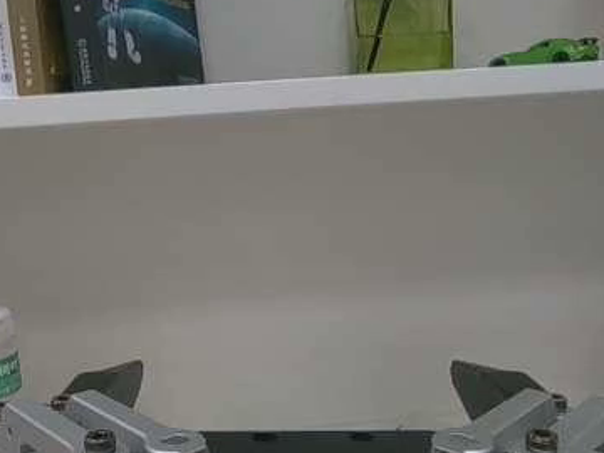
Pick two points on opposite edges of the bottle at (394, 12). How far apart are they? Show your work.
Actual size ≈ 9.2 cm
Endpoints: (350, 14), (451, 11)
Size in the image = √((451 − 350)² + (14 − 11)²) = 101 px
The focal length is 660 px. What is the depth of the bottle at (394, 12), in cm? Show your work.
Depth = focal length × actual size / size in the image = 660 × 9.2 / 101 = 60.1 cm
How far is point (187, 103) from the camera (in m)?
0.395
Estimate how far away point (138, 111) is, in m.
0.308
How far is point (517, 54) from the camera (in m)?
0.508
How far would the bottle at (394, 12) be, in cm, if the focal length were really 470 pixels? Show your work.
Depth = focal length × actual size / size in the image = 470 × 9.2 / 101 = 42.8 cm
